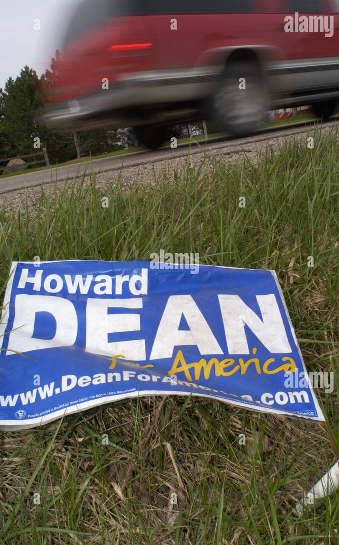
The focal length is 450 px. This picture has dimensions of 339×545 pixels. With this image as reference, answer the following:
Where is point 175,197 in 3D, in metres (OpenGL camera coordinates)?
(0.04, 0.48, -2.90)

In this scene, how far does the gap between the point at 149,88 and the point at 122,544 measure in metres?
4.13

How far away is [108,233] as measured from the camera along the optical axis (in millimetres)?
2551

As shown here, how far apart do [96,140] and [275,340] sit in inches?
986

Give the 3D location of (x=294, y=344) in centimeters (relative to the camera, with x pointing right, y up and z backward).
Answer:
(55, -32, -200)

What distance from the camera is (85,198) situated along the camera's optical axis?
113 inches

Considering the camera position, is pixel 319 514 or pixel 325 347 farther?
pixel 325 347

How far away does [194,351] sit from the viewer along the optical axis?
74.5 inches

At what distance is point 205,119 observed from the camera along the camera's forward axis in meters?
5.19

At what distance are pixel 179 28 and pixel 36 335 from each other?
155 inches

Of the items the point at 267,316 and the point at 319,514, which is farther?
the point at 267,316

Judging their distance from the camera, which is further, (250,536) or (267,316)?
(267,316)

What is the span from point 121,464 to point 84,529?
0.81 ft

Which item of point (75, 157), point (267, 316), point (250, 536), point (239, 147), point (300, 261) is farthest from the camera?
point (75, 157)

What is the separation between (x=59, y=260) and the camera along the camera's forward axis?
2368mm

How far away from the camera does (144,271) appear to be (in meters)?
2.23

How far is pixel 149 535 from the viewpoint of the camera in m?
1.47

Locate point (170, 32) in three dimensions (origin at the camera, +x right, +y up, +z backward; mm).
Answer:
(10, 2410, -4621)

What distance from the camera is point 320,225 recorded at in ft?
8.99

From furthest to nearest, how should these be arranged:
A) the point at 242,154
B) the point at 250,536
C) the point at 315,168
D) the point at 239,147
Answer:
the point at 239,147 → the point at 242,154 → the point at 315,168 → the point at 250,536

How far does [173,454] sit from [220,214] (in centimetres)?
146

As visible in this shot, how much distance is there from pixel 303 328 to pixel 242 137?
360 cm

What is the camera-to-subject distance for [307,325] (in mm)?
2249
